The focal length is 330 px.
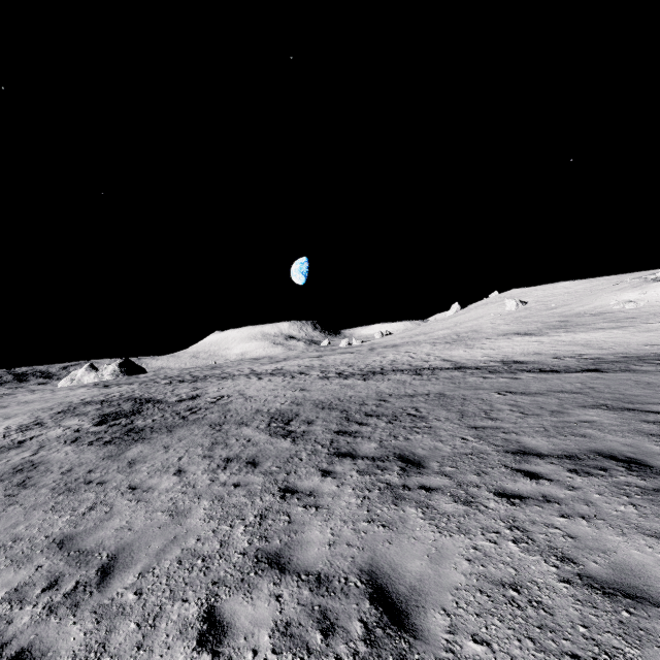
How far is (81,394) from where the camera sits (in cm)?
4134

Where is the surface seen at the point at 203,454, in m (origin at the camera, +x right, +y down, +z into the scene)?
(-3.86, 3.79, 10.07)

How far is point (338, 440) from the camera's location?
32.3 ft

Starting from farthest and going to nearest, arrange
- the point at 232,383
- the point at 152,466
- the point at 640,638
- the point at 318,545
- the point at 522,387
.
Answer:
the point at 232,383 → the point at 522,387 → the point at 152,466 → the point at 318,545 → the point at 640,638

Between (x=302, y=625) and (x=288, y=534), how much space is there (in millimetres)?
1767

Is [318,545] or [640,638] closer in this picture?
[640,638]

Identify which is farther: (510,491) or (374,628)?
(510,491)

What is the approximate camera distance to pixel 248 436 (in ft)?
37.8

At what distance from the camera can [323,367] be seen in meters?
38.2

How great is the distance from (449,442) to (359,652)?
20.0 ft

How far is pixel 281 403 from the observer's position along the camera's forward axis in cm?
1750

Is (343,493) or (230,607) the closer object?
(230,607)

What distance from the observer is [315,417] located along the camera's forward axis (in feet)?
43.9

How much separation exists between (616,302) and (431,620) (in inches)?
1947

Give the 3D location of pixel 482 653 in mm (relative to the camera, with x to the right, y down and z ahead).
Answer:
(1379, 2931, 2992)

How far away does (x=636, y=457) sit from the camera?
21.4 ft

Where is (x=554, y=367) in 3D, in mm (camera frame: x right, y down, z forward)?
(12818, 2151, 18859)

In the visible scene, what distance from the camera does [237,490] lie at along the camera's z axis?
23.5 ft

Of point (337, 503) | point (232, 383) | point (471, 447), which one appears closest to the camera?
point (337, 503)

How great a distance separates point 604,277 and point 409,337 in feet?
116

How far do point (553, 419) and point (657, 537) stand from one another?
578 cm

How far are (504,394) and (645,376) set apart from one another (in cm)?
598

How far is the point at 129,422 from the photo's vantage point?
17.2 m
